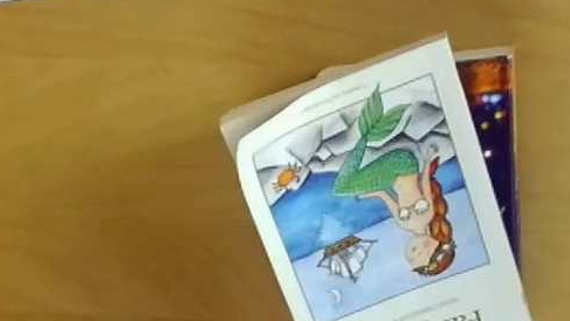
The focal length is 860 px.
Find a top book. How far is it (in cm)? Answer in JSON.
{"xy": [386, 236], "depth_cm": 46.6}
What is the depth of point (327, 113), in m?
0.440
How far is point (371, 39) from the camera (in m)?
0.485
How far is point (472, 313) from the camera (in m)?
0.487
